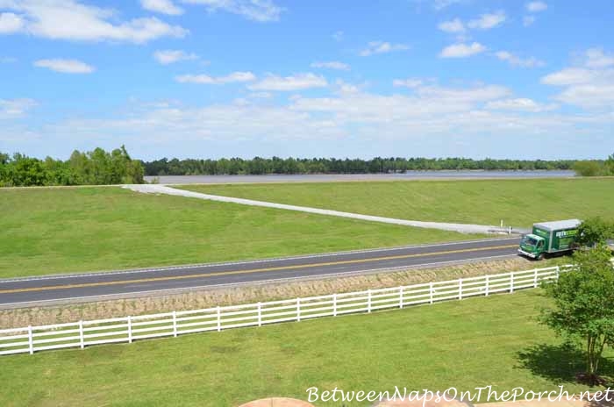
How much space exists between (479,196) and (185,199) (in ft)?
165

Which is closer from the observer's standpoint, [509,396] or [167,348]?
[509,396]

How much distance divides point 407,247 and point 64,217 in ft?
143

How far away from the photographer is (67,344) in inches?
856

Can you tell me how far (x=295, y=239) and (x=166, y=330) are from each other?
26.0 m

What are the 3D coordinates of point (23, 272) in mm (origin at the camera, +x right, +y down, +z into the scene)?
(-22631, 5492, 35781)

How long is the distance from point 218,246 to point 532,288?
94.3 ft

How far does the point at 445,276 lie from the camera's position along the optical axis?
34.6 metres

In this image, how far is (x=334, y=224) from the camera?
56.4 metres

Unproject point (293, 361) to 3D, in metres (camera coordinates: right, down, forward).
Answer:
(-0.57, 6.67, 18.89)

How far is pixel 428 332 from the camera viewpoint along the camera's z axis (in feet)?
72.9

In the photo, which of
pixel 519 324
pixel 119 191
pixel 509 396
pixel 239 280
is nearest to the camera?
pixel 509 396

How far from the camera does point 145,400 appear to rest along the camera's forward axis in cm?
1563

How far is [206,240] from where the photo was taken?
4872 cm

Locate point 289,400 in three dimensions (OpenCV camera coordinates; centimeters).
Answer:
(-40, 441, 1005)

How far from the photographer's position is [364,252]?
43000 mm

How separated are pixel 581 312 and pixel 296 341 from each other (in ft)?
39.5

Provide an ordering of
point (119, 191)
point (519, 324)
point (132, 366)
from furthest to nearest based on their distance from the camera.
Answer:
point (119, 191)
point (519, 324)
point (132, 366)

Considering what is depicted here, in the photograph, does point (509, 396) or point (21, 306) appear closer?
point (509, 396)

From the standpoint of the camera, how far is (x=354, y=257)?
132 feet

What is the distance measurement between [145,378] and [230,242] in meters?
30.6

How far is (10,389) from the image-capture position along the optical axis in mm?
17125

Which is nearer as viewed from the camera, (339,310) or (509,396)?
(509,396)
